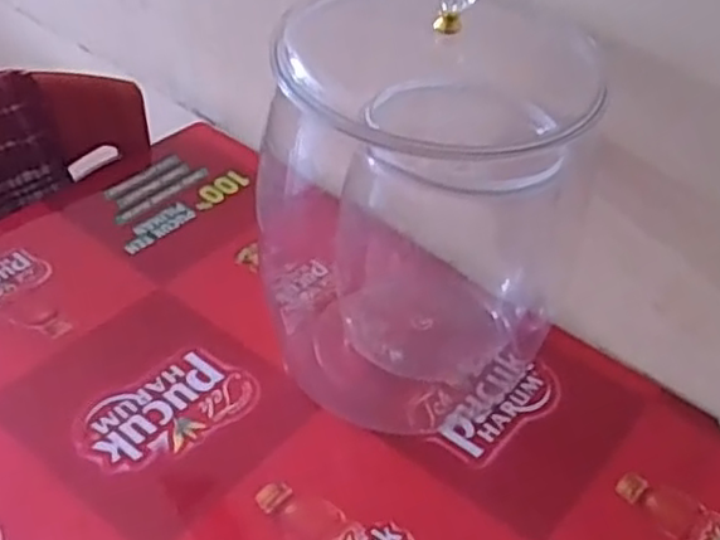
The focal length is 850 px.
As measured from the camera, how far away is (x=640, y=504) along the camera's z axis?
2.463ft

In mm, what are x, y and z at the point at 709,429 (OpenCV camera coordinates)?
(339, 155, 815)

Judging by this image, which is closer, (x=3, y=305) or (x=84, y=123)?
(x=3, y=305)

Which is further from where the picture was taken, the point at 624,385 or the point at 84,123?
the point at 84,123

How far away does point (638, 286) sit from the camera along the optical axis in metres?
0.827

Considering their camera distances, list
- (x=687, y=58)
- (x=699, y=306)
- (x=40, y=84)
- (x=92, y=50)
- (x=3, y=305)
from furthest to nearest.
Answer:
(x=92, y=50) → (x=40, y=84) → (x=3, y=305) → (x=699, y=306) → (x=687, y=58)

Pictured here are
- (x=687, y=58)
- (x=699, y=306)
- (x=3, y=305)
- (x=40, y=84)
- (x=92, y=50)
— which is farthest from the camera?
(x=92, y=50)

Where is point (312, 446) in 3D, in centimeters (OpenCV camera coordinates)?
(-4.3, 16.1, 77.9)

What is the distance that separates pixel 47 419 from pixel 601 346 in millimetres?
547

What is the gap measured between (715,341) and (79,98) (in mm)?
775

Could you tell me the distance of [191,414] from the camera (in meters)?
0.802

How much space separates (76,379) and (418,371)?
12.98 inches

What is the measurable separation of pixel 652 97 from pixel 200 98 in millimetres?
628

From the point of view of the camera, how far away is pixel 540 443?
31.29 inches

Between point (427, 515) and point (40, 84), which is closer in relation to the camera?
point (427, 515)

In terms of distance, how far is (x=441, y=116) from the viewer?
0.781m

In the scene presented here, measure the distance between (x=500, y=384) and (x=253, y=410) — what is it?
242 millimetres

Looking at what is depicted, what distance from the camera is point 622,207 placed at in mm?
802

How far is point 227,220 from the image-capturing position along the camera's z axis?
3.295 ft

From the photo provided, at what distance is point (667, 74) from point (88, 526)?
615 millimetres

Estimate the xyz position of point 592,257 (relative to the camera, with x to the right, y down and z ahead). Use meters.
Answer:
(0.233, -0.013, 0.846)

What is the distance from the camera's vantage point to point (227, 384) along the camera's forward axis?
827 mm

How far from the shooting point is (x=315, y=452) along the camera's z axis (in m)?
0.773
